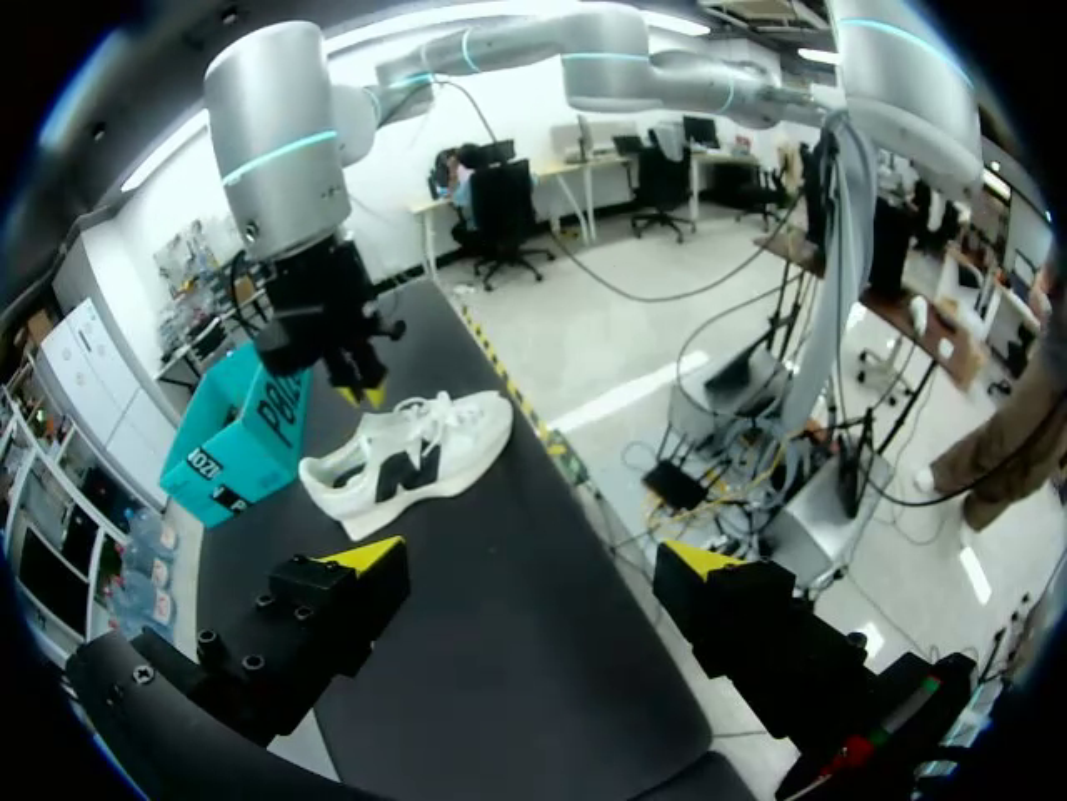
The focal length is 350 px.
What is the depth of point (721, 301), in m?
2.03
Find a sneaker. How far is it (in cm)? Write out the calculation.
Location: (435, 446)
Edge pixels: (391, 413), (432, 496)
Apparent size = sqrt((432 - 391)^2 + (496 - 413)^2) = 93 px
Real size: about 11.5 cm
Depth = focal length * real size / apparent size = 350 * 11.5 / 93 = 43.3 cm
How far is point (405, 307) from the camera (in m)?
0.88
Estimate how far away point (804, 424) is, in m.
0.77
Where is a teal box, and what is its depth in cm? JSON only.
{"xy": [235, 451], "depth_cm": 41.3}
